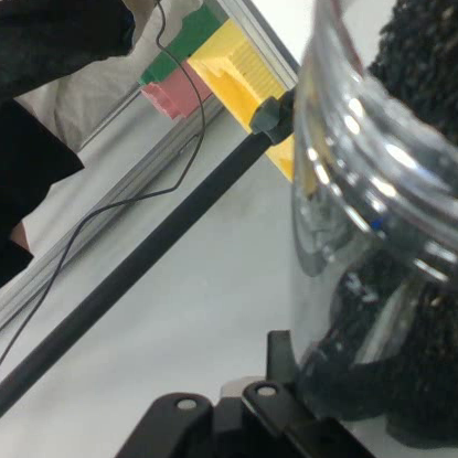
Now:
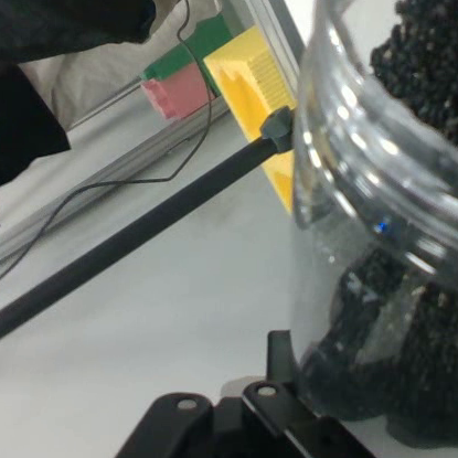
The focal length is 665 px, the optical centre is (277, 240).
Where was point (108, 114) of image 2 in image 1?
[116, 125]
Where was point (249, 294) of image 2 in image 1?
[281, 280]
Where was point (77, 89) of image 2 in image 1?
[79, 108]
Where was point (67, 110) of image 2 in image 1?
[73, 132]
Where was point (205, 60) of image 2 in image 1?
[189, 61]
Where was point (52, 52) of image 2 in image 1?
[43, 80]
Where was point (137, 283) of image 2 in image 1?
[171, 288]
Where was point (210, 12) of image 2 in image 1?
[193, 6]
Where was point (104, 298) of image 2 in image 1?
[142, 309]
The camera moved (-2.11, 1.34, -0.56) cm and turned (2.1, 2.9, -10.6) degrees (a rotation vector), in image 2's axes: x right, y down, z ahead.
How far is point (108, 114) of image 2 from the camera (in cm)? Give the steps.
Same point in image 1: (116, 125)
Lens distortion: small
Corrected for the turn = (116, 125) rotated by (-2.1, -2.9, 10.6) degrees = (103, 118)
Parallax in x = 103 - 108 = -5 px, too small to triangulate
Depth by eye ≈ 245.6 cm
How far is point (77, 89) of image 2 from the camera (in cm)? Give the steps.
Same point in image 1: (79, 108)
Lens distortion: small
Corrected for the turn = (79, 108) rotated by (-2.1, -2.9, 10.6) degrees = (69, 94)
Parallax in x = 69 - 77 = -8 px, too small to triangulate
Depth by eye ≈ 159.2 cm
